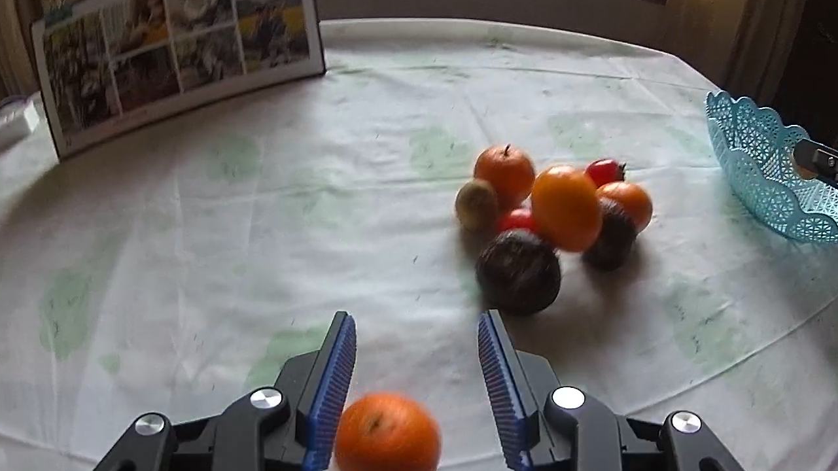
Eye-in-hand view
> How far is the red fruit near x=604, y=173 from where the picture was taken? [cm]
25.0 cm
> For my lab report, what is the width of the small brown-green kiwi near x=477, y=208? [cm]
2.4 cm
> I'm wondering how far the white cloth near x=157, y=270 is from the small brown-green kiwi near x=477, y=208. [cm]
18.9 cm
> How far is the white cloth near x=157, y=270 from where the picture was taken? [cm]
19.7 cm
